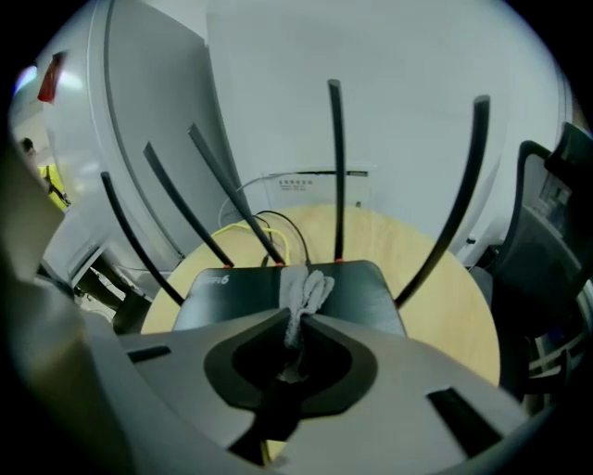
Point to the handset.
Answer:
not in the image
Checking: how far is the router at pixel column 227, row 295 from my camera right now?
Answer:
15.2 cm
